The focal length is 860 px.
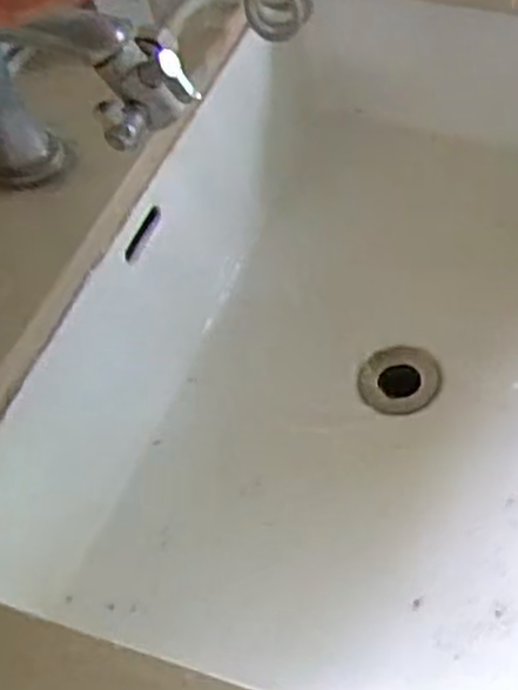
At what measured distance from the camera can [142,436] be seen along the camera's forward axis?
60.5cm

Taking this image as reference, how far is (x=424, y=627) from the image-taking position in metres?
0.507

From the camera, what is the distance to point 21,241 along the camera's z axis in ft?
1.896

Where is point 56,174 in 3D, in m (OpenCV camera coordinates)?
(-0.127, -0.109, 0.582)

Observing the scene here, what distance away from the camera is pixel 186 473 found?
592mm

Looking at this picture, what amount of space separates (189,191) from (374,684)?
36.6cm

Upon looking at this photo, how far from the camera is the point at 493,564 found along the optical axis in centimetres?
51.9

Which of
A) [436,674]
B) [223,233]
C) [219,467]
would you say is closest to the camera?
[436,674]

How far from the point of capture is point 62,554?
55.5cm

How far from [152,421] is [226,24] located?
288mm

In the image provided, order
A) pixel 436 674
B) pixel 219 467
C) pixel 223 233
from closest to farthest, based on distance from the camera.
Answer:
pixel 436 674, pixel 219 467, pixel 223 233

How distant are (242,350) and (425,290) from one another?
151 mm

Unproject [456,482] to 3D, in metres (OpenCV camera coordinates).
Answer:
(0.132, 0.093, 0.560)

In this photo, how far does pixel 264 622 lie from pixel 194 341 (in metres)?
0.211

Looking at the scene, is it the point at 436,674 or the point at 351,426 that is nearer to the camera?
the point at 436,674

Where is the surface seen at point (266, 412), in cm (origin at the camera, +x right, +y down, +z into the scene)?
(0.6, 4.9, 61.8)

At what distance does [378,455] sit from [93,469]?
190 millimetres

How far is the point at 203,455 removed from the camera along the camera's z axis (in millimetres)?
598

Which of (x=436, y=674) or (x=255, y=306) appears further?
(x=255, y=306)

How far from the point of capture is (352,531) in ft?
1.826

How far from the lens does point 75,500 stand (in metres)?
0.572

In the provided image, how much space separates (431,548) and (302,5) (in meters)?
0.366
